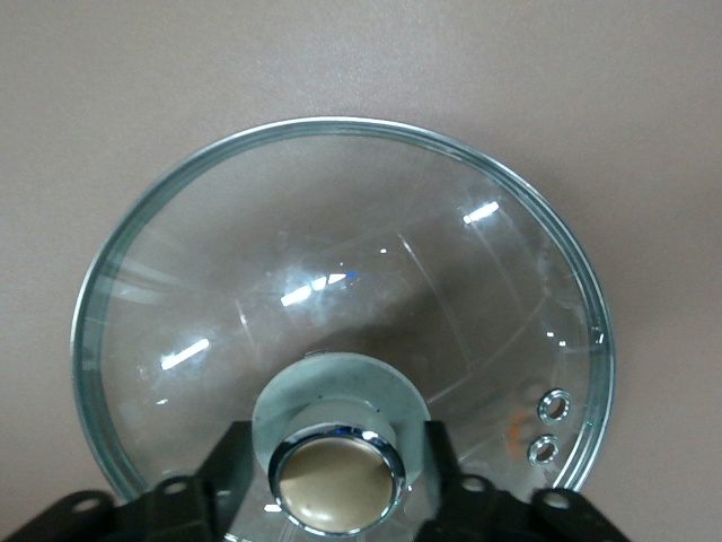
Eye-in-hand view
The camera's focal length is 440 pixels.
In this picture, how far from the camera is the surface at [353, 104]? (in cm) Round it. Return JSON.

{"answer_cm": 17}

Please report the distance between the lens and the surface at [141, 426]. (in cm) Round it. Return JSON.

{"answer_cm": 21}

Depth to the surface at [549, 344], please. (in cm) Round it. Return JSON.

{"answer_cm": 19}

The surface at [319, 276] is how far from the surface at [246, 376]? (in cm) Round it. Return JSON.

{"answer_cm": 6}

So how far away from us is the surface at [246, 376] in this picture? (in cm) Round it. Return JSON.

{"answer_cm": 20}

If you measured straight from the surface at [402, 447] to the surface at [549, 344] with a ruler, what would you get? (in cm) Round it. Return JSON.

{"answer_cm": 8}

